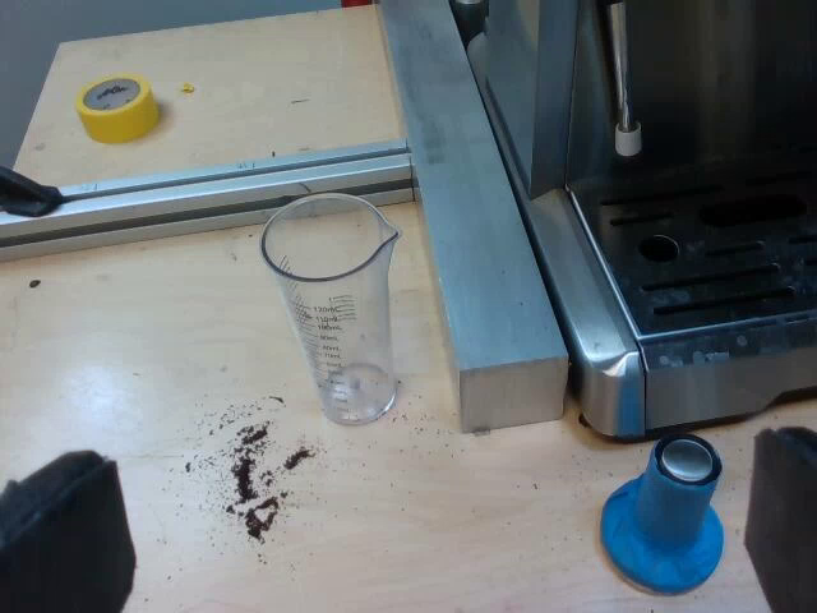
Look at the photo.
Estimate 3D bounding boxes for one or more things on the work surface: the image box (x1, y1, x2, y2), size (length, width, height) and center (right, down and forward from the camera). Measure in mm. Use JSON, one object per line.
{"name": "blue coffee tamper", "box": [601, 434, 724, 594], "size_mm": [48, 36, 68], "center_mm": [103, 86, 308]}
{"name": "clear plastic measuring cup", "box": [260, 194, 400, 424], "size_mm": [52, 50, 112], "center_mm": [-30, 9, 362]}

